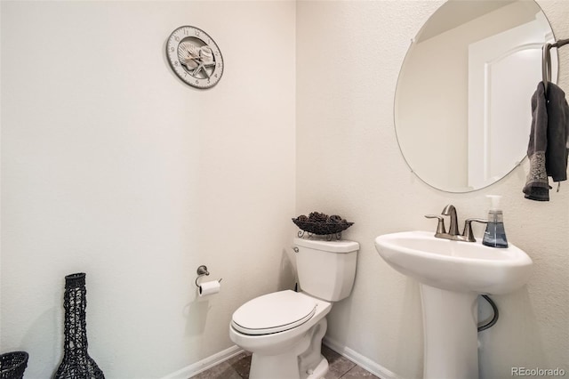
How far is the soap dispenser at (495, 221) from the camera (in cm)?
91.3
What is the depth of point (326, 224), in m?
1.473
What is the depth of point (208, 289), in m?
1.356
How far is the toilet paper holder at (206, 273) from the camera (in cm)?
142.3
